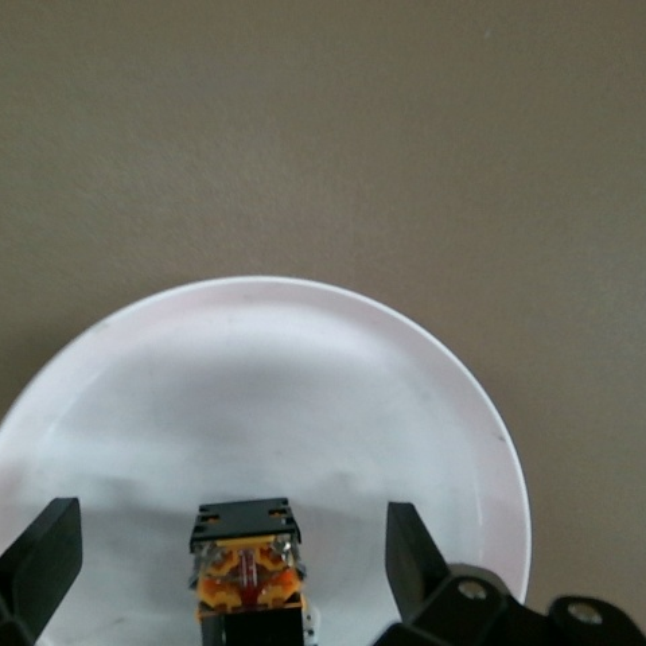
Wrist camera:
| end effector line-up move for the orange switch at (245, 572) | Right: 0.3 centimeters, down: 1.3 centimeters |
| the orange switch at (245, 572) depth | 15.4 centimeters |
